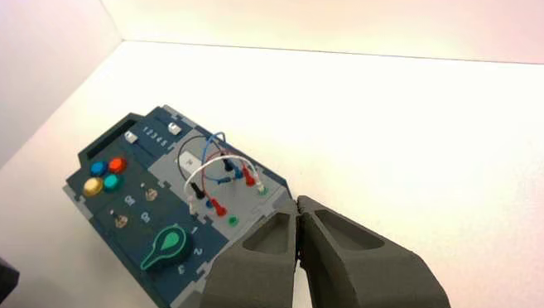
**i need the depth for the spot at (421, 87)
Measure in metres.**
The depth is 0.615 metres.

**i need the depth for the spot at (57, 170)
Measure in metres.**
The depth is 0.718 metres.

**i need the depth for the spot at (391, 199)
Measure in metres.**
The depth is 0.497 metres.

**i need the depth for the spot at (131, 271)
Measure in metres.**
The depth is 0.441 metres.

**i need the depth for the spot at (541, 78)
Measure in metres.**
The depth is 0.566 metres.

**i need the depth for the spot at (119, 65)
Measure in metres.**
The depth is 0.903 metres.

